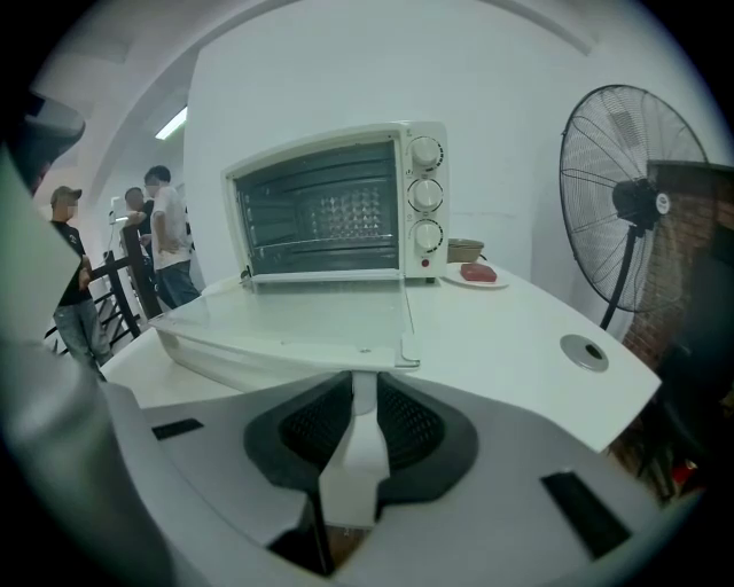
**Question:** I need the actual distance from the surface at [429, 268] to the table near [516, 334], not the on-screen one.
**Answer:** 16.2 cm

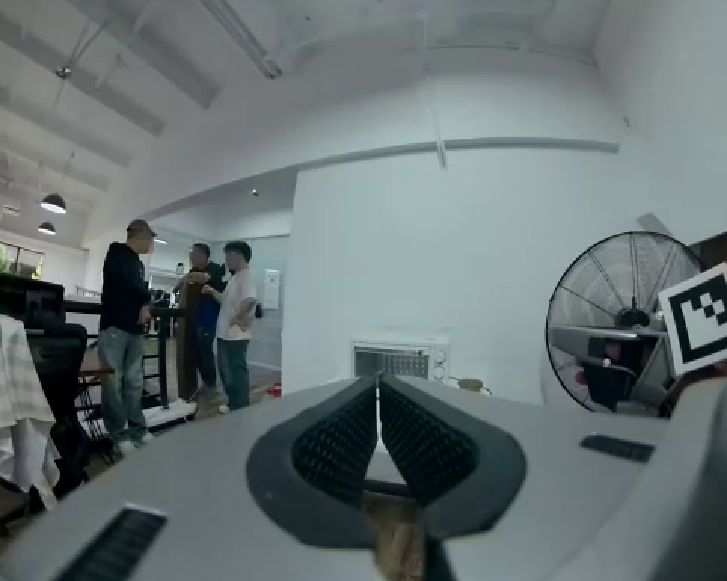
**Question:** I need the actual distance from the oven near [398, 361] to the surface at [178, 331], not the on-screen one.
**Answer:** 206.5 cm

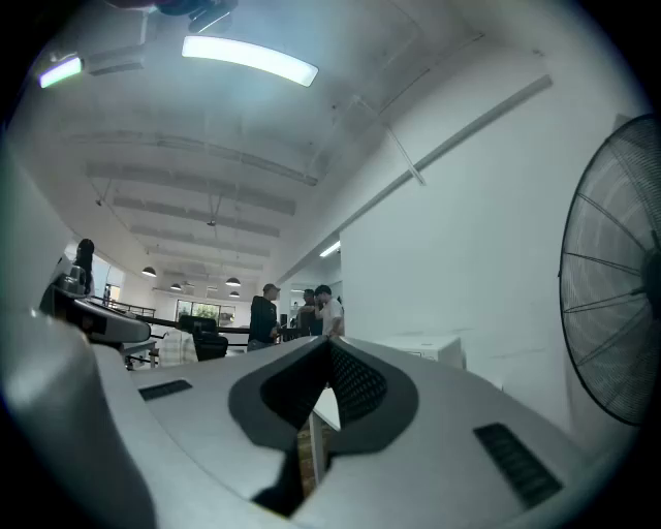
**Question:** I need the actual distance from the surface at [437, 138] to the oven near [442, 351], not the on-screen one.
**Answer:** 122.3 cm

